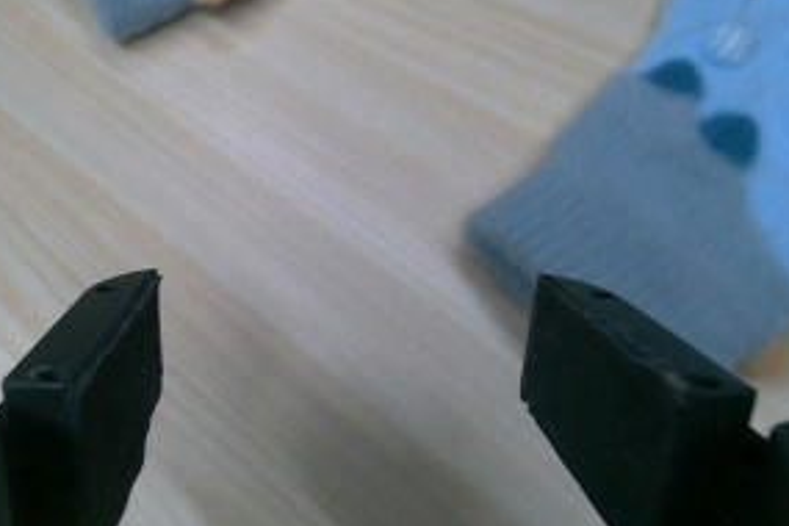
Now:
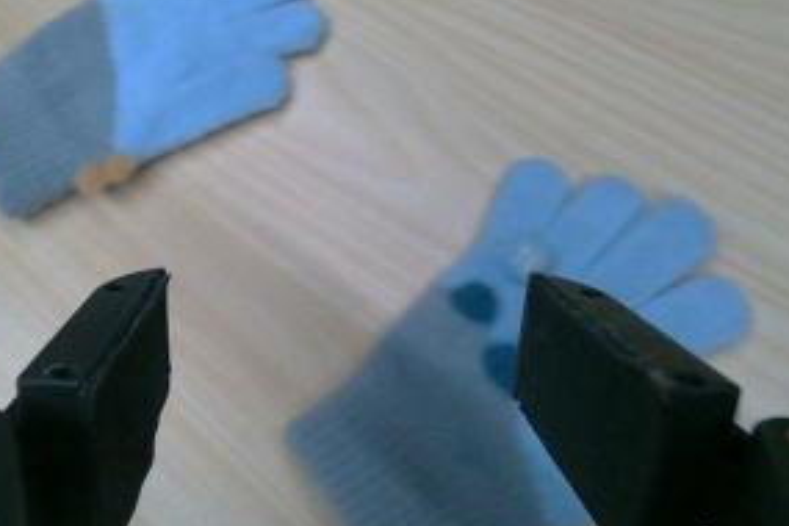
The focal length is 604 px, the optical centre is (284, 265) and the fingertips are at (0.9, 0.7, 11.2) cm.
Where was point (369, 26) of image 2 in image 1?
out of view
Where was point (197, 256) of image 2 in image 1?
[333, 72]
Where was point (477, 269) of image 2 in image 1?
[668, 54]
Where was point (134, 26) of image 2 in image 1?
out of view
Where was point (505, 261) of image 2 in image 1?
[701, 43]
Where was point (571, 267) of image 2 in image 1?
[775, 50]
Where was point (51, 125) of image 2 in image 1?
out of view
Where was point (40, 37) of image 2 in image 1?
out of view
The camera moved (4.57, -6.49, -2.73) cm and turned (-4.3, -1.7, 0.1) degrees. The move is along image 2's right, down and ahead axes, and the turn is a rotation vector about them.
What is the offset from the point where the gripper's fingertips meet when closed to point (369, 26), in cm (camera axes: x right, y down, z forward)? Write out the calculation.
Match in image 1: out of view, so can't triangulate
Depth by eye ≈ 21.2 cm
Right of the camera = (x - centre x) * depth / focal length = (369 - 284) * 21.2 / 604 = 3.0 cm
Down from the camera = (y - centre y) * depth / focal length = (26 - 265) * 21.2 / 604 = -8.4 cm
Offset = (right, down, depth) - fingertips = (3.0, -8.4, 21.2) - (0.9, 0.7, 11.2) = (2.1, -9.1, 10.0) cm
Between the fingers? no
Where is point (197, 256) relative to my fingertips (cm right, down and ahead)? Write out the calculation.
Match in image 1: (333, 72)
Lens distortion: small
Without the rotation = (333, 72) rotated by (4.3, 1.7, -0.1) degrees = (352, 20)
Parallax in y = 20 - 256 = -236 px
Pixels from centre = 20 - 265 = -245 px
Depth = (focal length * move down - pixels from centre * move ahead) / parallax = (604 * (-6.49) - (-245) * (-2.73)) / (-236) = (-3919.96 - 668.85) / (-236) = -4588.81 / (-236) = 19.4 cm
Right of the camera = (x - centre x) * depth / focal length = (197 - 284) * 19.4 / 604 = -2.8 cm
Down from the camera = (y - centre y) * depth / focal length = (256 - 265) * 19.4 / 604 = -0.3 cm
Offset = (right, down, depth) - fingertips = (-2.8, -0.3, 19.4) - (0.9, 0.7, 11.2) = (-3.7, -1.0, 8.2) cm
Between the fingers? no
